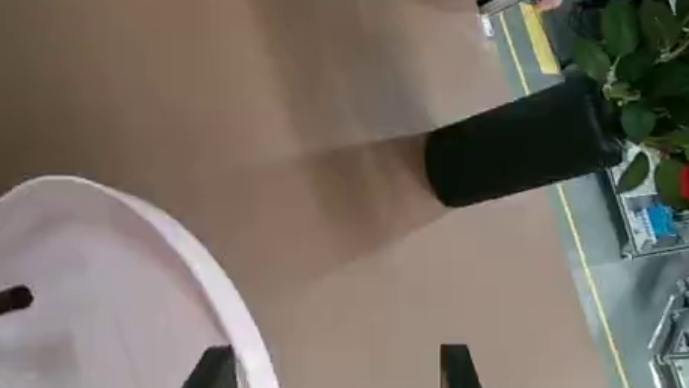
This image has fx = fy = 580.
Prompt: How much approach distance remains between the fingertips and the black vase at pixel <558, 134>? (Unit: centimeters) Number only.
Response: 40.5

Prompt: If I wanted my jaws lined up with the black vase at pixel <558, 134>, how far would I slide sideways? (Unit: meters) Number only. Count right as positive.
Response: 0.182

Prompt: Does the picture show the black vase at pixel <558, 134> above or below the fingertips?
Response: above

